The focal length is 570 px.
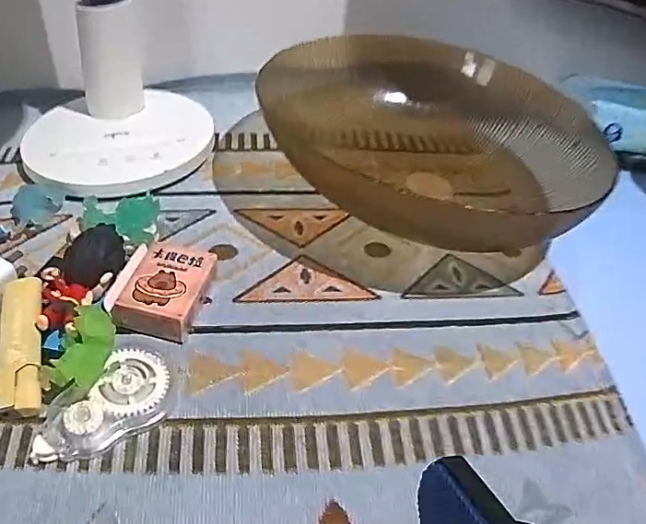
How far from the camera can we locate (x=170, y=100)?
1.531 ft

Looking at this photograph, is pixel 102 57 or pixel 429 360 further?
pixel 102 57

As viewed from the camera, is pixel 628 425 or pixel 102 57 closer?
pixel 628 425

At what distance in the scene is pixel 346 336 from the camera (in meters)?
0.31

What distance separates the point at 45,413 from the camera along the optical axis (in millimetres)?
236

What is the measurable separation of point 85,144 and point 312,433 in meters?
0.28

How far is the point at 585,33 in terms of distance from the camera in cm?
52.9

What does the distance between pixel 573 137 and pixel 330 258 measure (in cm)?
23.7

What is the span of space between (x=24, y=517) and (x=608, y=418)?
12.13 inches

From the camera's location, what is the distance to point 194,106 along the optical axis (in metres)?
0.46

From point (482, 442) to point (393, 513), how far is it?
0.06 meters

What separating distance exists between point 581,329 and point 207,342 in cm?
23.5

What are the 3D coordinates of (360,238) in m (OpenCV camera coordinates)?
(0.025, -0.015, 0.378)

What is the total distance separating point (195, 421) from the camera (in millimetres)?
258

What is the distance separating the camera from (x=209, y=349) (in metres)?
0.29

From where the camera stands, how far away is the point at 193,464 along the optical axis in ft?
0.79

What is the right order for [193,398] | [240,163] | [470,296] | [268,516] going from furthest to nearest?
[240,163] > [470,296] > [193,398] > [268,516]

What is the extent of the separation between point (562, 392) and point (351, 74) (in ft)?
1.04

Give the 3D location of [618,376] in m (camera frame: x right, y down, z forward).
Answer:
(0.188, 0.065, 0.315)

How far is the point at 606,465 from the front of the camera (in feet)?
0.87

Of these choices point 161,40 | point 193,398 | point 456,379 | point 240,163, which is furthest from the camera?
point 161,40

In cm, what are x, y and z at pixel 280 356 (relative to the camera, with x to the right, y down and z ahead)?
(-2.2, 5.0, 29.5)
